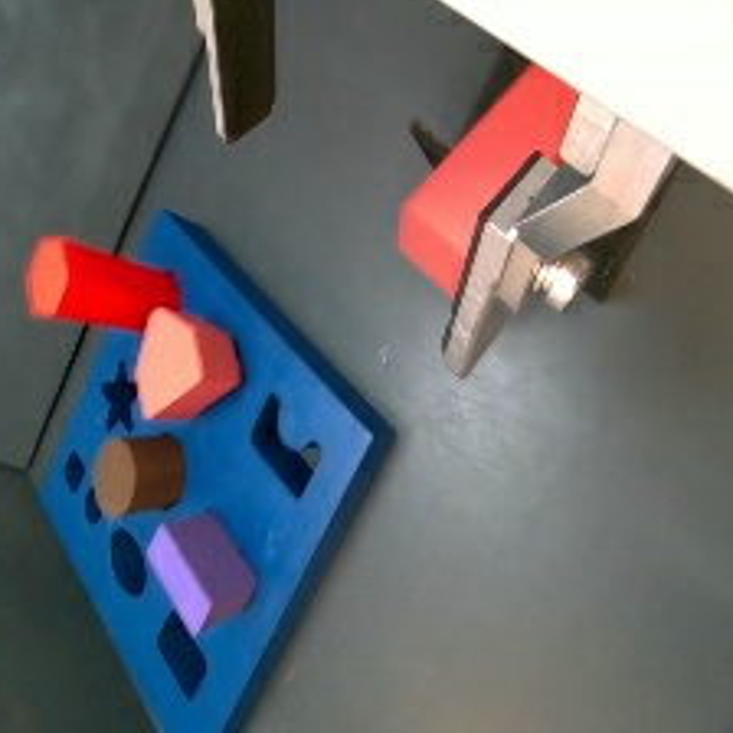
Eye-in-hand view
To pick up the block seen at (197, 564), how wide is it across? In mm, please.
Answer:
I'd put it at 50 mm.
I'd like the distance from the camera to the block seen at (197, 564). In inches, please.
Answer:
12.5 in or so.
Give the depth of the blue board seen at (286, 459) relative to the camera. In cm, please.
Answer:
37.5 cm.
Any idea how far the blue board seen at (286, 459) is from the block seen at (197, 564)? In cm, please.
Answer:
roughly 8.6 cm
